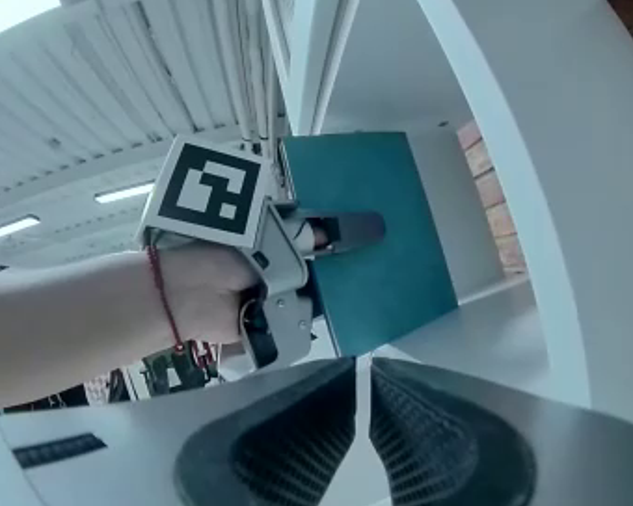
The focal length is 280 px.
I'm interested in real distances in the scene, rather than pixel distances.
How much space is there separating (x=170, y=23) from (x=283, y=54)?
1.974 m

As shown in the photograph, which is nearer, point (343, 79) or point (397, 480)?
point (397, 480)

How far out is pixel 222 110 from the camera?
2.609 meters

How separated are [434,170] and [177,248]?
321 millimetres

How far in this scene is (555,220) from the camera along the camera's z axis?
63mm

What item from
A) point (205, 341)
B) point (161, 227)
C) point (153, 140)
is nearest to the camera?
point (161, 227)

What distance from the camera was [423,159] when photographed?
34.6 cm

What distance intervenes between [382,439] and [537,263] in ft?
0.276

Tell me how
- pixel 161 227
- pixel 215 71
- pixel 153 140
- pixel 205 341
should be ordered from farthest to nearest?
pixel 153 140, pixel 215 71, pixel 205 341, pixel 161 227

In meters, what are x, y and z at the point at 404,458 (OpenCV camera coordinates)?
(0.027, 0.070, 0.081)

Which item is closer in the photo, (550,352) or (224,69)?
(550,352)

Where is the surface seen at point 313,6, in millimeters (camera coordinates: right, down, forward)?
(-8, -161, 148)

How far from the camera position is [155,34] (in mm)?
1534

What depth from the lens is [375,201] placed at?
26.1cm

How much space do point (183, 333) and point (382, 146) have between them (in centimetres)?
24.1

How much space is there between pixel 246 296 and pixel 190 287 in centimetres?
3.7

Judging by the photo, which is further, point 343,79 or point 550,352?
point 343,79

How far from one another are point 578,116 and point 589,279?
0.062m

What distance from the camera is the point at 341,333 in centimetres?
23.5

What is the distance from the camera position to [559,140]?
6.7cm

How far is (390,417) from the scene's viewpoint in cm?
9.0

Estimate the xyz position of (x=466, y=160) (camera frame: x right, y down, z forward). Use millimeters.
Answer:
(214, -132, 355)

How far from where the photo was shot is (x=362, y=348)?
0.239 meters
